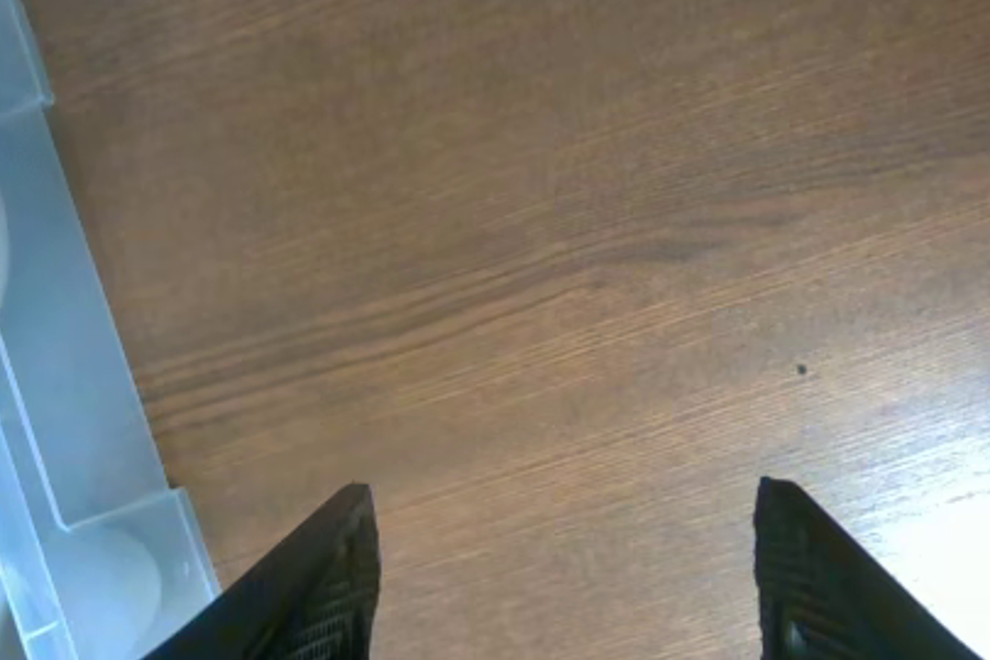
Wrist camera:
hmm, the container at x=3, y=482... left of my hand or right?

left

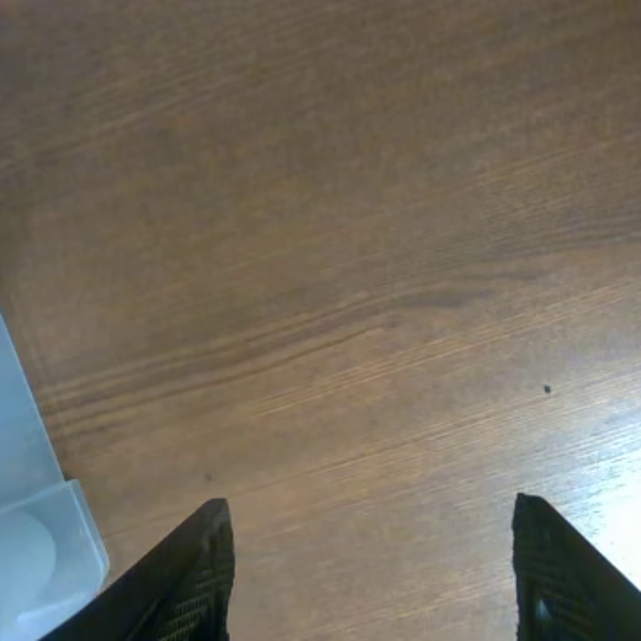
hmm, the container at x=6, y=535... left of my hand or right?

left

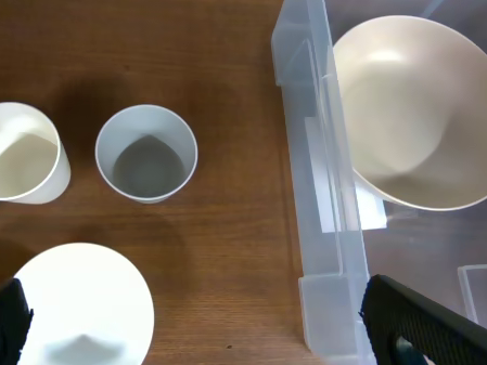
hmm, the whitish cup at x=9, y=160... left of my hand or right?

left

